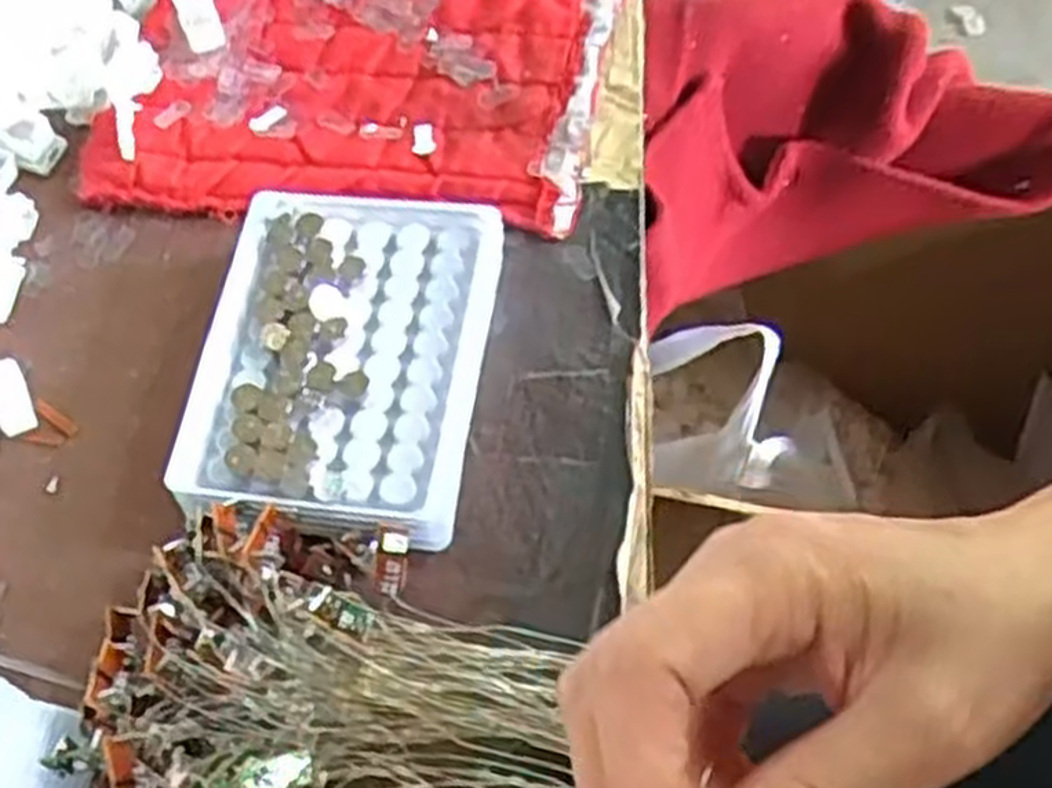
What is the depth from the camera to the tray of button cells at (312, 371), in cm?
40.4
